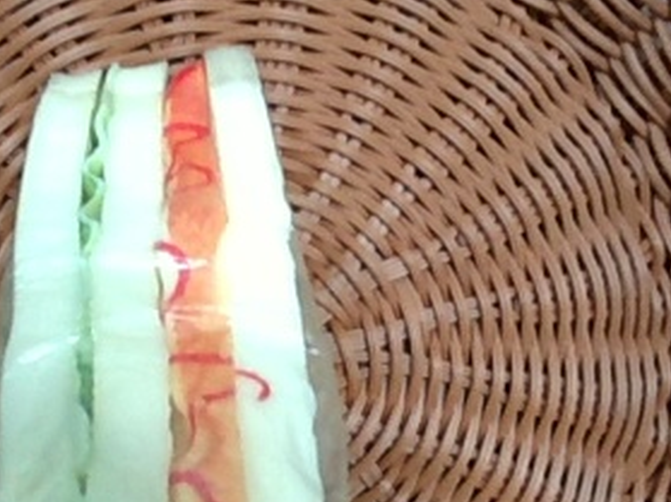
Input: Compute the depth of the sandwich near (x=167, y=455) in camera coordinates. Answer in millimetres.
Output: 137 mm, roughly.
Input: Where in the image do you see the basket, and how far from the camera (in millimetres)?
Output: (x=650, y=166), 238 mm
